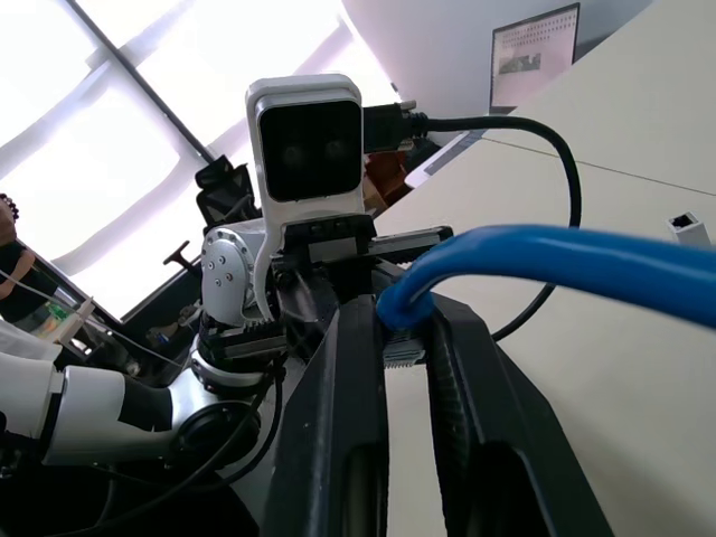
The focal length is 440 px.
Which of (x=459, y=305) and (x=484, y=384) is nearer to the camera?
(x=484, y=384)

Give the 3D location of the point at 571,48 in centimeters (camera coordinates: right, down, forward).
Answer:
(45.0, -45.2, 89.4)

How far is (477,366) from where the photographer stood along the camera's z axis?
68 mm

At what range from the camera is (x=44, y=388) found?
29.5 cm

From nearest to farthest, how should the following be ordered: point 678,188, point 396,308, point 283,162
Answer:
point 396,308 < point 283,162 < point 678,188

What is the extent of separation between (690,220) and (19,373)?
1.521 ft

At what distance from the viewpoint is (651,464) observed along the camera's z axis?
238 mm

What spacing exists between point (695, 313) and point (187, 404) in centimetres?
35.6

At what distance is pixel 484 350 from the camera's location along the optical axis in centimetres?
7.1

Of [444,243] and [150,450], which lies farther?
[150,450]

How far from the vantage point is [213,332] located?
29.6cm

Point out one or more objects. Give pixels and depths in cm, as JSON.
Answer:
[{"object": "small white boxy block", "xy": [689, 229], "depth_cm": 28.7}]

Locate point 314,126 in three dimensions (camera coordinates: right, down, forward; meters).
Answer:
(-0.014, -0.053, 0.166)

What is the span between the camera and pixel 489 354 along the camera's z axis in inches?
2.77

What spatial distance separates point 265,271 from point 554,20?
1019 millimetres

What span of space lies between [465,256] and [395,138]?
0.464ft

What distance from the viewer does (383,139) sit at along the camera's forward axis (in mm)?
189

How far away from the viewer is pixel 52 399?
29.8 cm
